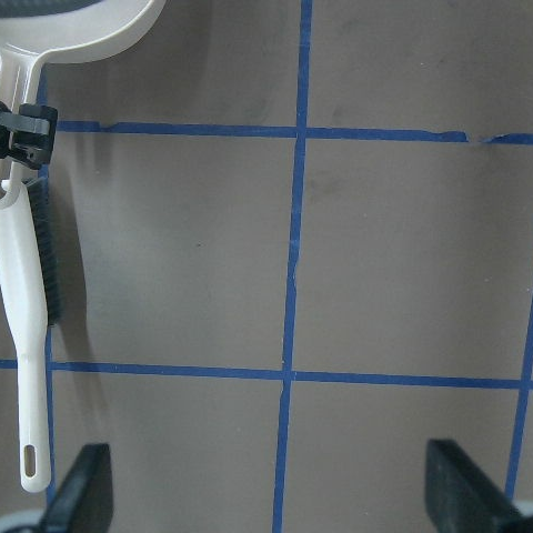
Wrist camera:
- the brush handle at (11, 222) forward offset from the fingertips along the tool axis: 29.6 centimeters.
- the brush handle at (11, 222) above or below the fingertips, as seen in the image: Above.
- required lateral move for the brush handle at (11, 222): Left.
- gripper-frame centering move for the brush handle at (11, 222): 20.2 centimeters to the left, 6.9 centimeters up.
